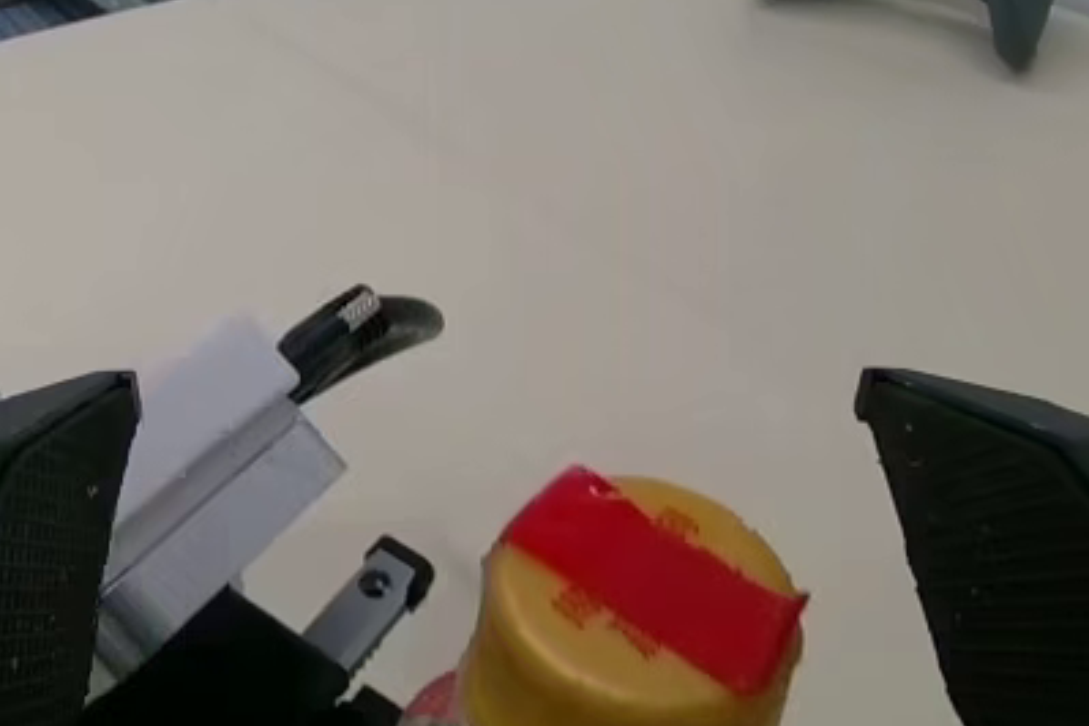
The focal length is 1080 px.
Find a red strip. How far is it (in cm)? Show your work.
Position in the image: (667, 588)
Edges: (531, 504), (788, 654)
Span in pixels = sqrt((788 - 531)**2 + (654 - 504)**2) = 298 px
Real span ~ 2.5 cm
Distance from the camera = focal length * real span / span in pixels = 1080 * 2.5 / 298 = 9.1 cm
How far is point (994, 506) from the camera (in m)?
0.082
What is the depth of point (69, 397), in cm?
9.0
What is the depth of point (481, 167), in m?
0.481
